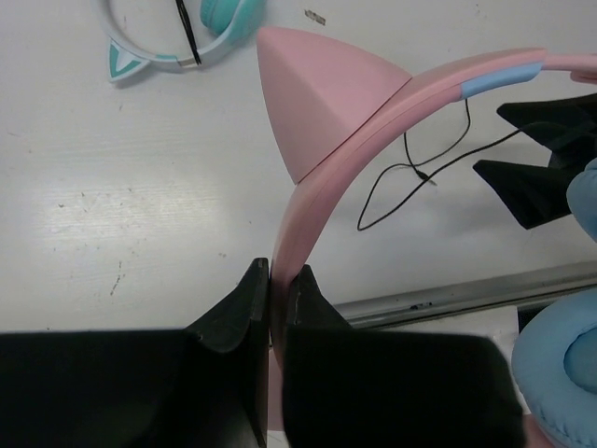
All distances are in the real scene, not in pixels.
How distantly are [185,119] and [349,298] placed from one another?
310mm

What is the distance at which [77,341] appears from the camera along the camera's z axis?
1.34 inches

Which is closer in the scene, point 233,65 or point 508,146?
point 233,65

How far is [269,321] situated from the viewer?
0.102 m

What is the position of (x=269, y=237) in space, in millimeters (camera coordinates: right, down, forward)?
(-37, 13, 467)

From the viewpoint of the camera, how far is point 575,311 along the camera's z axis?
0.158 meters

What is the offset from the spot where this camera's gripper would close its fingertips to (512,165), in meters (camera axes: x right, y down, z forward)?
(0.198, -0.072, 0.177)

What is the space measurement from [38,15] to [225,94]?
21.9 centimetres

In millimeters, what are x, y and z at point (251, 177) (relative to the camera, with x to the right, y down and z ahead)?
(-59, -62, 463)

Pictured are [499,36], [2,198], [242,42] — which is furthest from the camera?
[499,36]

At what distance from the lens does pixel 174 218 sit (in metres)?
0.441

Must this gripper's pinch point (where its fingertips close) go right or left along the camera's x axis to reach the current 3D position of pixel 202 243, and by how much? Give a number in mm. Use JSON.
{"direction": "left", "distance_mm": 111}

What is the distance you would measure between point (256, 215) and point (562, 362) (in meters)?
0.361

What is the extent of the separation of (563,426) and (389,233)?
0.373 meters

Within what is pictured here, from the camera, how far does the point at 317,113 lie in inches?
4.37

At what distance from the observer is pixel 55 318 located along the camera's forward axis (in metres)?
0.409

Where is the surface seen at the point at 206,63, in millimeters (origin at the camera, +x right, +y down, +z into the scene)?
(-114, -204, 452)

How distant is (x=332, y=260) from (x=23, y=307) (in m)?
0.362

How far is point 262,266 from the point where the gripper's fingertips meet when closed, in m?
0.020

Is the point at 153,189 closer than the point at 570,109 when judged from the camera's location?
No

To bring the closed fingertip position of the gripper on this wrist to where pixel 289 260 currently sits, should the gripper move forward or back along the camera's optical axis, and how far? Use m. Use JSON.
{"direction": "back", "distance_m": 0.029}

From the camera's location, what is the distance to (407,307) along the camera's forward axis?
51.2 centimetres

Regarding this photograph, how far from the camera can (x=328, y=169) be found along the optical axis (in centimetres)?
11.1

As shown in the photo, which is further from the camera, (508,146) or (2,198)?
(508,146)

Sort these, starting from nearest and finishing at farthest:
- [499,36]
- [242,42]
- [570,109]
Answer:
[570,109]
[242,42]
[499,36]

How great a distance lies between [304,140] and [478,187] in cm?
50.2

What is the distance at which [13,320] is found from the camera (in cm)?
39.9
